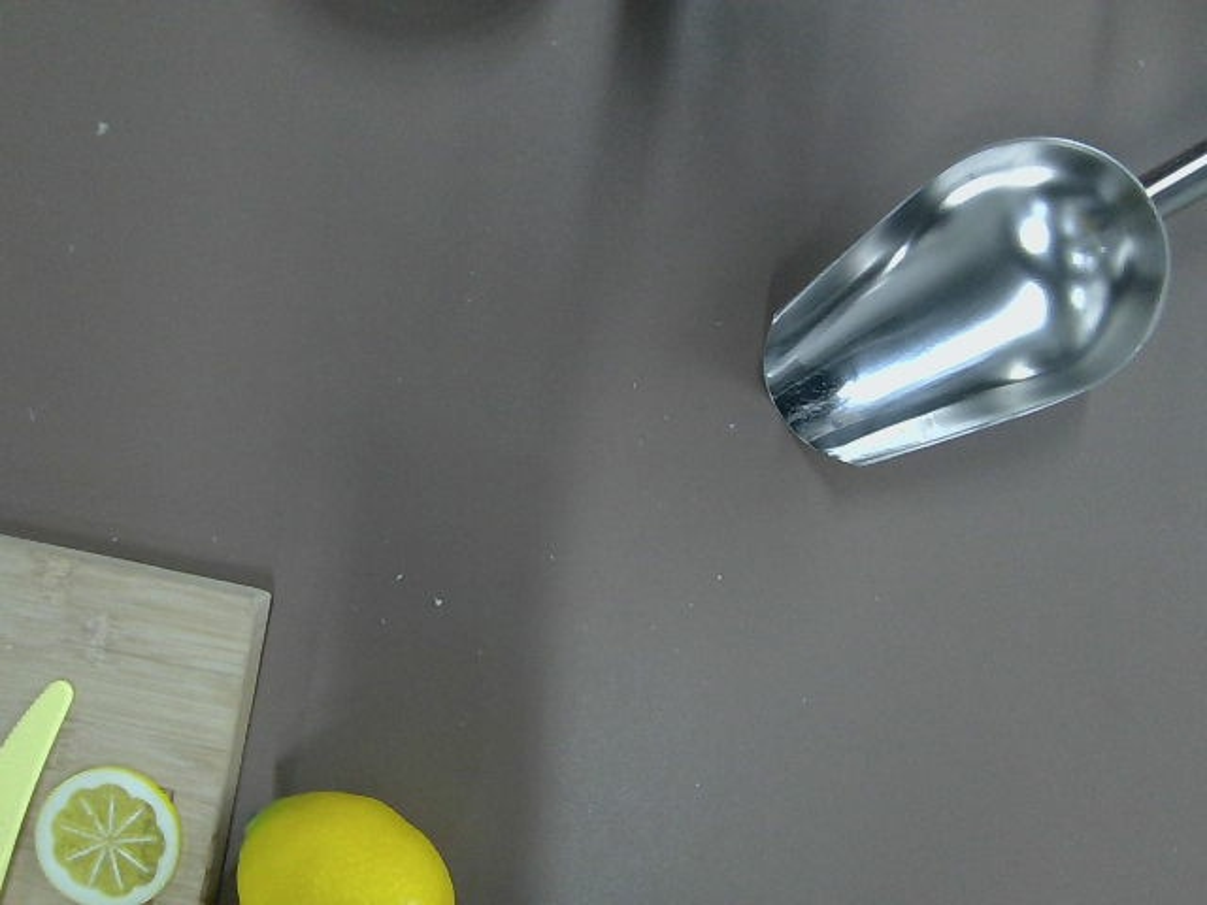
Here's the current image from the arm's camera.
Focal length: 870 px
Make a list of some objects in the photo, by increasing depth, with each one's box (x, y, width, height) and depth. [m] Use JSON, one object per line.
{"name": "yellow lemon", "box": [238, 792, 217, 113], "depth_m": 0.320}
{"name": "metal scoop", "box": [764, 138, 443, 326], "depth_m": 0.328}
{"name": "lemon slice", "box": [36, 767, 147, 138], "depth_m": 0.351}
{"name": "yellow-green knife", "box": [0, 681, 74, 207], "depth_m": 0.354}
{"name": "wooden cutting board", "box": [0, 535, 270, 370], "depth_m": 0.355}

